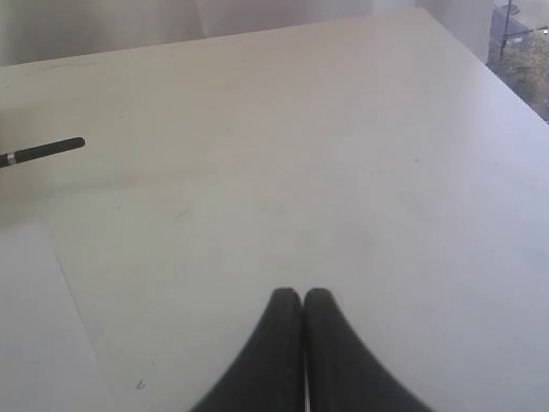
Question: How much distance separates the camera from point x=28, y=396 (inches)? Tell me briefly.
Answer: Looks like 11.7 in.

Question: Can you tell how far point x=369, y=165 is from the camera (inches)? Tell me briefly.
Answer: Depth: 17.1 in.

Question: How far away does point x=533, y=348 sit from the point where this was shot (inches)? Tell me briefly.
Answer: Depth: 11.2 in.

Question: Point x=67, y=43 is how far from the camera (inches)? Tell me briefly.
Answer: Around 29.7 in.

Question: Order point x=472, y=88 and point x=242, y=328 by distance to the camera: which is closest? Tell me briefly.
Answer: Closer: point x=242, y=328

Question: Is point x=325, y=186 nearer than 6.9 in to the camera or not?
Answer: no

